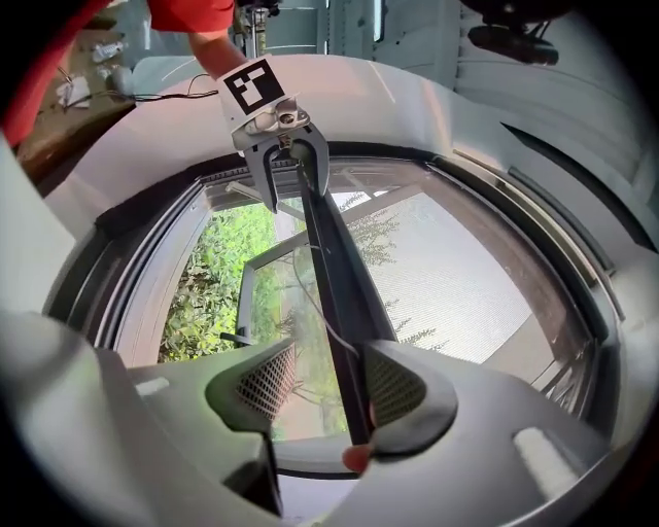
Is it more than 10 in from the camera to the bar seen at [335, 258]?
no
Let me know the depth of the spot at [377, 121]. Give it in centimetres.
33.7 cm
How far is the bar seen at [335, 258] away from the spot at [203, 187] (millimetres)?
455 mm
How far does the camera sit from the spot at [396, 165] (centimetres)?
41.6 cm
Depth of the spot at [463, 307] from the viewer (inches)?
10.8 in
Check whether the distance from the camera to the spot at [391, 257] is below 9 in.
no
